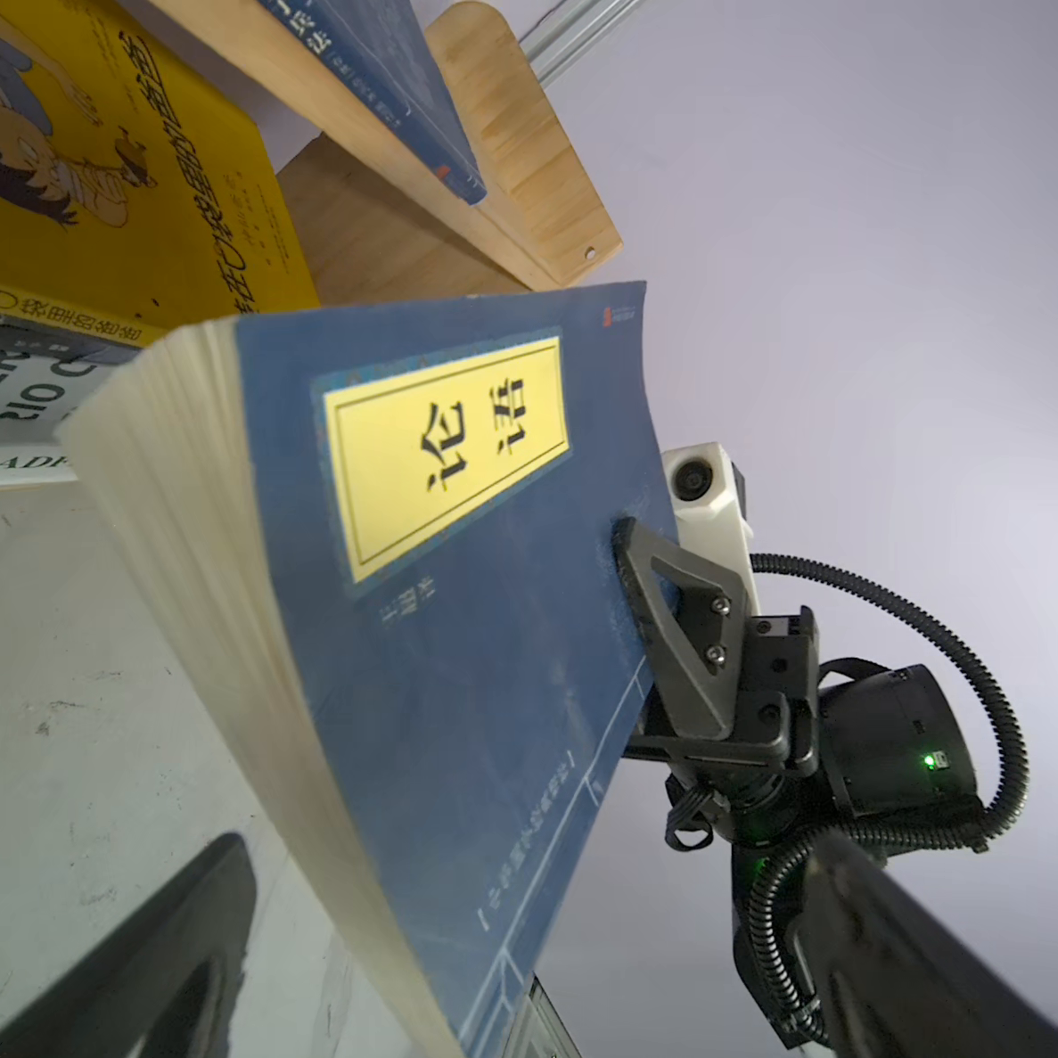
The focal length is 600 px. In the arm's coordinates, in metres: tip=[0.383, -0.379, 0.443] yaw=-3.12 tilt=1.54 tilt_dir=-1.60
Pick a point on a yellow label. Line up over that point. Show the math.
Yellow label: at (437, 436)
Where the gripper would land: (416, 928)
Error right in the picture ~ -0.049 m (measured in the arm's xy plane; from this camera angle, the point appears right of the landing spot)
Error up in the picture ~ 0.053 m
Picture right, in the arm's axes = (cos(yaw), sin(yaw)) = (cos(-3.12), sin(-3.12)) = (-1.000, -0.022)
Picture up, in the arm's axes = (-sin(yaw), cos(yaw)) = (0.022, -1.000)
Move = error right * picture right + error up * picture up = -0.049 * (-1.000, -0.022) + 0.053 * (0.022, -1.000) = (0.050, -0.052) m
Target = tip + move = (0.383, -0.379) + (0.050, -0.052) = (0.433, -0.431) m
Length of the move = sqrt(0.050**2 + (-0.052)**2) = 0.072 m
Lined up before moving (within 0.02 m)? 0.072 >= 0.02, so no
